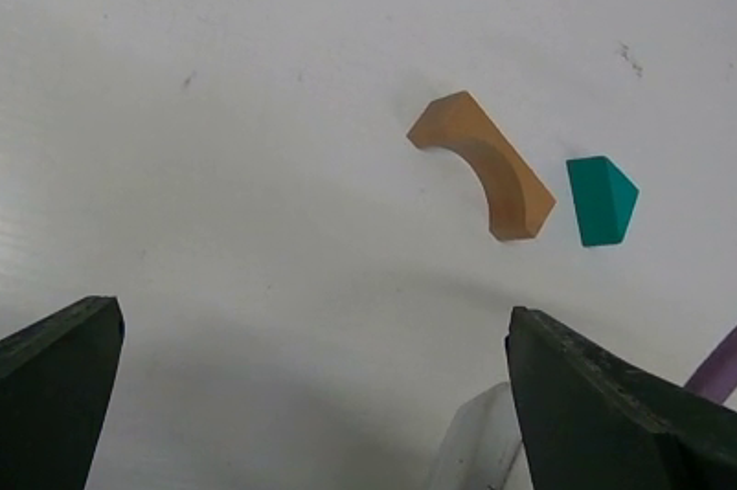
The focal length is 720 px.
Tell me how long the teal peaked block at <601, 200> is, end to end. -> 4.7 cm
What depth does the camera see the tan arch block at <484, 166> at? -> 34.9 cm
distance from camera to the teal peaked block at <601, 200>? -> 37.8 cm
